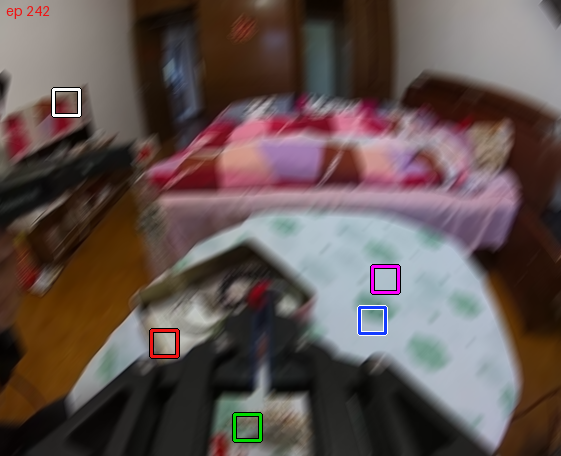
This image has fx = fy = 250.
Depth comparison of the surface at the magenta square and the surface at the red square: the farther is the surface at the magenta square.
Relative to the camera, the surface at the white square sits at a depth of 47 inches.
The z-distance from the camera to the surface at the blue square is 12 inches.
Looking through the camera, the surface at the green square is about 8 inches away.
